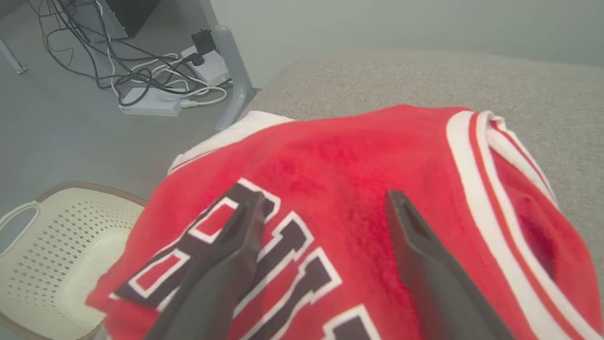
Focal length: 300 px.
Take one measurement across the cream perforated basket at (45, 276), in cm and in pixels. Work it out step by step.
True span ≈ 25.0 cm
Opposite edges: (24, 337), (80, 182)
Span in pixels = √((80 − 24)² + (337 − 182)²) = 165 px
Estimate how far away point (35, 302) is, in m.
0.482
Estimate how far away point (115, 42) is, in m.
1.085
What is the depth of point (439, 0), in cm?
47.8
